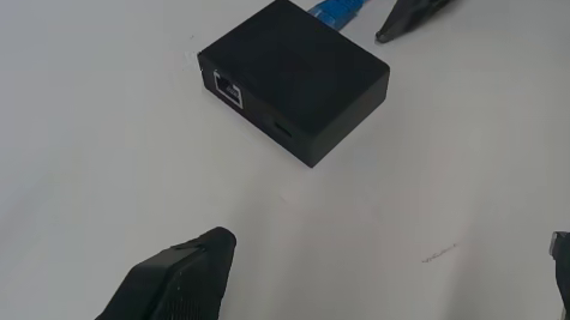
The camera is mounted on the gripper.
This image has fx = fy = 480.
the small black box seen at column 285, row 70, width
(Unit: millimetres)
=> roughly 58 millimetres
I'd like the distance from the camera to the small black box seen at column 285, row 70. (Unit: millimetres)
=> roughly 171 millimetres
